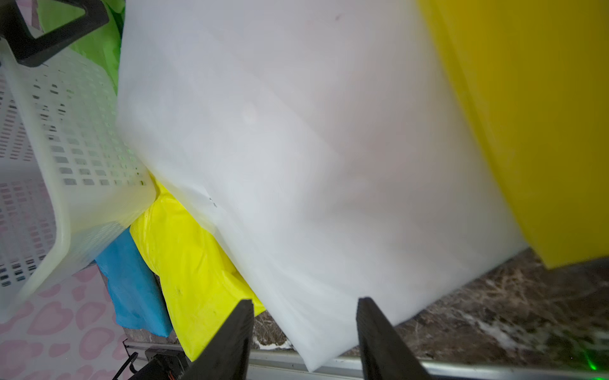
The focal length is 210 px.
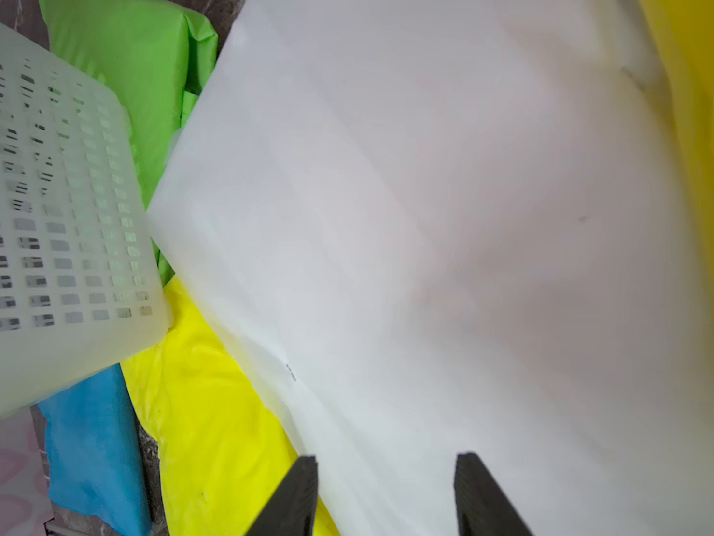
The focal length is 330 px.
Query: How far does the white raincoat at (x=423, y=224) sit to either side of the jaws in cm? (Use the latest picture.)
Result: right by 1.7 centimeters
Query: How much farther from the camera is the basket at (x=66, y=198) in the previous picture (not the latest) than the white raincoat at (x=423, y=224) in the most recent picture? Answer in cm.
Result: 3.1 centimeters
